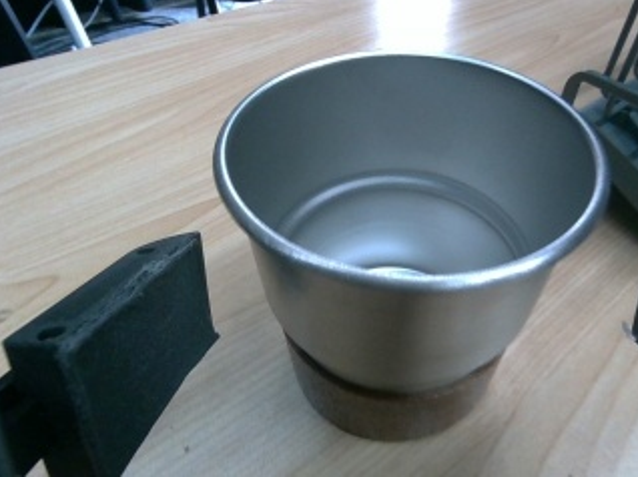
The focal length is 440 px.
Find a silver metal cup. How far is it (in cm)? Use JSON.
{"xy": [412, 173], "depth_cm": 13.7}
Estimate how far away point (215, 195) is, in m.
0.199
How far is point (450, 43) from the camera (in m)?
0.311
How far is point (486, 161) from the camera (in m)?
0.126
